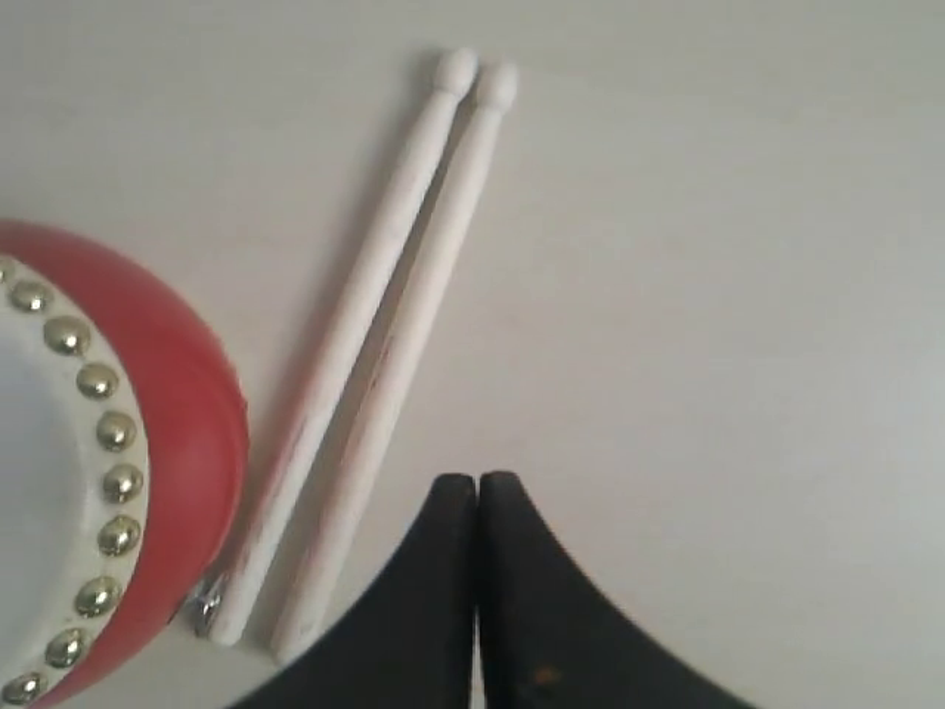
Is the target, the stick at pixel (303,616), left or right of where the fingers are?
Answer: left
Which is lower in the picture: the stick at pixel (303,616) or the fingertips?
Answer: the stick at pixel (303,616)
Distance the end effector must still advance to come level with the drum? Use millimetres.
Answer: 74 mm
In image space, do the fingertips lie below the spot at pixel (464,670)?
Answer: no
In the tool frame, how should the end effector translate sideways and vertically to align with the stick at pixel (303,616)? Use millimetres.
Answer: 63 mm to the left, then 125 mm down
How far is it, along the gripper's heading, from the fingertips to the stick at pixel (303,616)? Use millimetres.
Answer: 120 mm
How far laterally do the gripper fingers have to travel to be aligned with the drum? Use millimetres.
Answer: 93 mm to the left
